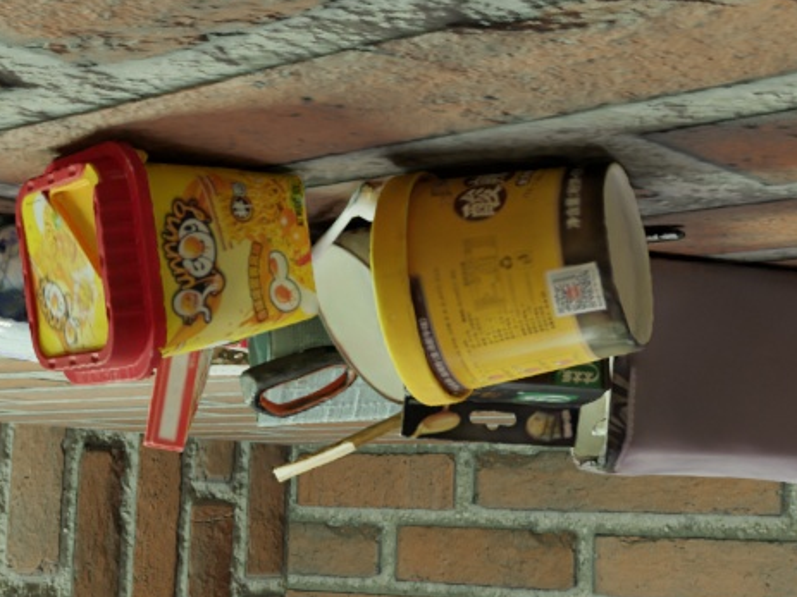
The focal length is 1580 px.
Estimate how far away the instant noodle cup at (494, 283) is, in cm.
78.3
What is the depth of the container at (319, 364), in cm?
111.1
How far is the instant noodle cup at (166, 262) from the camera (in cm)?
80.3
